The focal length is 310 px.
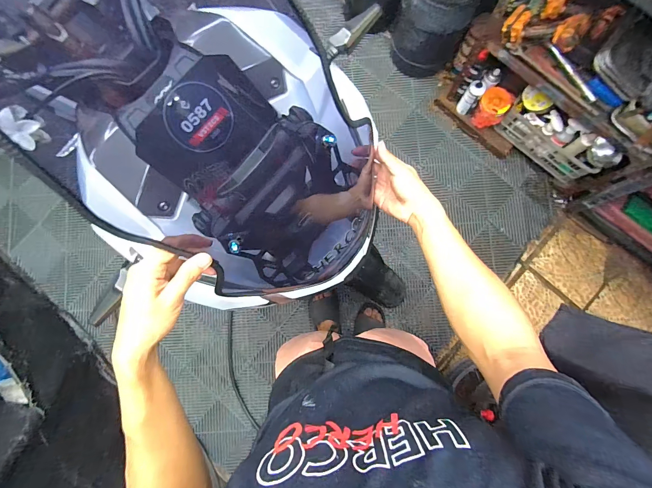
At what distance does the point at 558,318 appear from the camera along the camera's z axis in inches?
22.55

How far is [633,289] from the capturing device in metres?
1.304

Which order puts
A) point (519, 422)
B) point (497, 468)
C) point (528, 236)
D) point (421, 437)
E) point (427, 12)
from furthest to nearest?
point (528, 236) > point (427, 12) > point (519, 422) > point (421, 437) > point (497, 468)

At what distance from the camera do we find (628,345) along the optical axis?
45.6 centimetres

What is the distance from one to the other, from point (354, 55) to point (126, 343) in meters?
1.569

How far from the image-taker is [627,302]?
51.58 inches

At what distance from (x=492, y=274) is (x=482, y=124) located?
1.144 m

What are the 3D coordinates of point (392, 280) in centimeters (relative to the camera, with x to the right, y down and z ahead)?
(20.4, 11.2, 95.3)

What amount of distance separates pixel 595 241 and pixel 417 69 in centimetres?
109.6

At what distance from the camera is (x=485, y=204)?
1.391 meters

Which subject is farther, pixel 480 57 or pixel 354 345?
pixel 480 57

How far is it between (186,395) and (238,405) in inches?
9.13

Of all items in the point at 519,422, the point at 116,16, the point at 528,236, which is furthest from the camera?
the point at 528,236

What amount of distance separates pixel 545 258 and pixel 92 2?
163.4cm

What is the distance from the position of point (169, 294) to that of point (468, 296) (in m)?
0.362

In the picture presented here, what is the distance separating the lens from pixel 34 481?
0.839 meters

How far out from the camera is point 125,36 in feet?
1.435

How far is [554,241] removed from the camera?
54.17 inches

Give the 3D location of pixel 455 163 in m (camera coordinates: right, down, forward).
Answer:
(0.595, -0.369, 1.433)

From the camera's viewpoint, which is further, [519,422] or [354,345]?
[354,345]

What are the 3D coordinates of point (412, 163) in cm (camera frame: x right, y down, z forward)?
(39.9, -37.5, 144.5)

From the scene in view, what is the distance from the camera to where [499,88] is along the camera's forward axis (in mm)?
1272

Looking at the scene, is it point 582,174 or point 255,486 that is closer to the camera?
point 255,486
